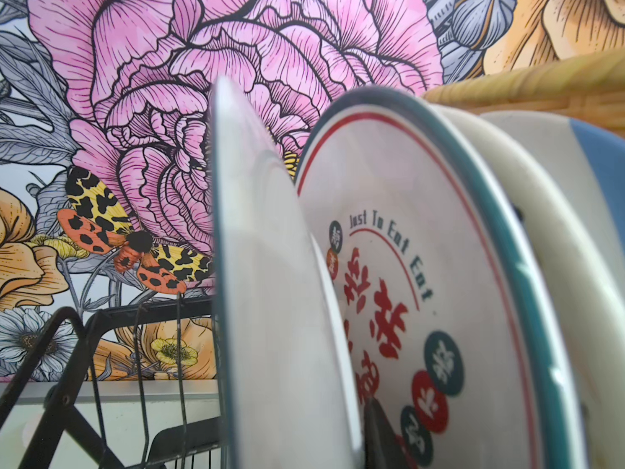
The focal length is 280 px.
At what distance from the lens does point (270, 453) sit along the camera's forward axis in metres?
0.059

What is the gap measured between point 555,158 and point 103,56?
0.305 m

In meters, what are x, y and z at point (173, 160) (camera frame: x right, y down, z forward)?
(-0.128, -0.064, 0.282)

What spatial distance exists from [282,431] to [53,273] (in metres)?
0.400

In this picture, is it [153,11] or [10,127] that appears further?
[10,127]

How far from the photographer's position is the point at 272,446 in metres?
0.060

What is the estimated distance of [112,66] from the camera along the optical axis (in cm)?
24.7

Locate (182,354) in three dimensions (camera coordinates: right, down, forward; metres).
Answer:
(-0.185, 0.163, 0.417)

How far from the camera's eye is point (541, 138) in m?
0.093

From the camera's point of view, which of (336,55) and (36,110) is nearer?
(336,55)

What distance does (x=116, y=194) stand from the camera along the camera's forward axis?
11.74 inches

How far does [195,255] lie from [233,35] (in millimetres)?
206

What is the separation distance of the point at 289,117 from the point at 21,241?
0.307 m

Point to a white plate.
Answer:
[265,293]

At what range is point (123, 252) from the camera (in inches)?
13.02

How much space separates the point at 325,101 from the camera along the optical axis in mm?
256

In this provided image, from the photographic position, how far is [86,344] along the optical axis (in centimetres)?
18.6

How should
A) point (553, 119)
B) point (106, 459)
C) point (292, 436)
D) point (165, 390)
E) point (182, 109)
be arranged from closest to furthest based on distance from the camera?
1. point (292, 436)
2. point (553, 119)
3. point (106, 459)
4. point (182, 109)
5. point (165, 390)
